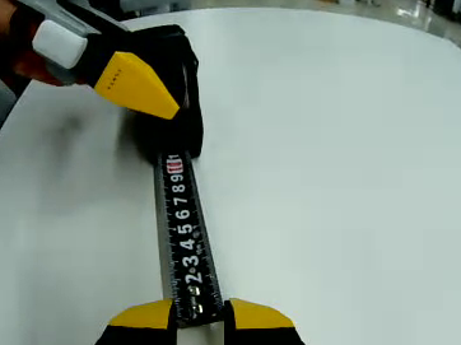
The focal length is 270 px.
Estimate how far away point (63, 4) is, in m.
0.145
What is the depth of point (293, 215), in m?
0.163
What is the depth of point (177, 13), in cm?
52.3
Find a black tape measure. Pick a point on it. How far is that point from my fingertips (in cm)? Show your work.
Where the fingertips would meet: pixel (210, 287), depth ≈ 12.5 cm
Black tape measure: pixel (194, 281), depth ≈ 11.8 cm
Forward = object depth - fingertip depth = 11.8 - 12.5 = -0.7 cm
Right of the fingertips ≈ -0.8 cm
Down from the fingertips ≈ -0.7 cm
Straight-line distance = √(forward² + right² + down²) = √((-0.7)² + (-0.8)² + (-0.7)²) = 1.3 cm
